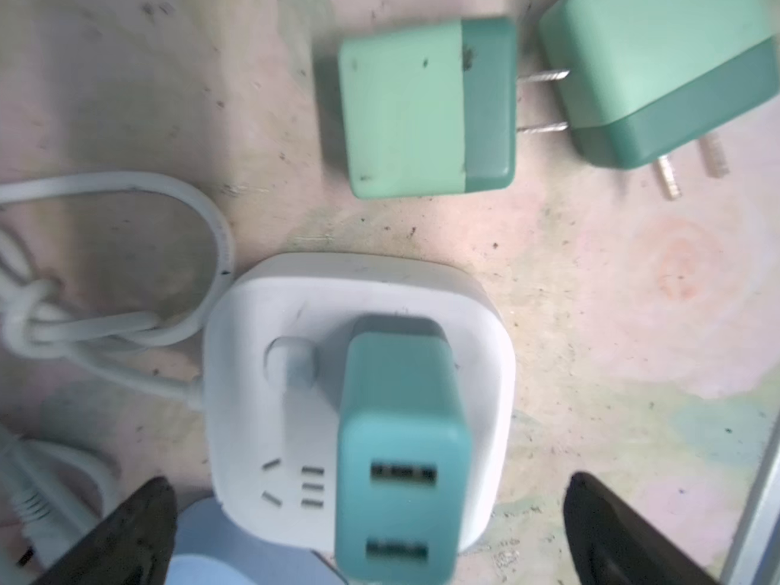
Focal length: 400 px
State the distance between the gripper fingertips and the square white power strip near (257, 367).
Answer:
Around 4.5 centimeters to the square white power strip near (257, 367).
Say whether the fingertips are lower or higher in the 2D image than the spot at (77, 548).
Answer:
In the 2D image, the fingertips appear higher than the spot at (77, 548).
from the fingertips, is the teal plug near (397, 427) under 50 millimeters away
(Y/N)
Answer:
Y
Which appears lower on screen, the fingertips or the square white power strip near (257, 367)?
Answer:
The fingertips are lower in the frame.
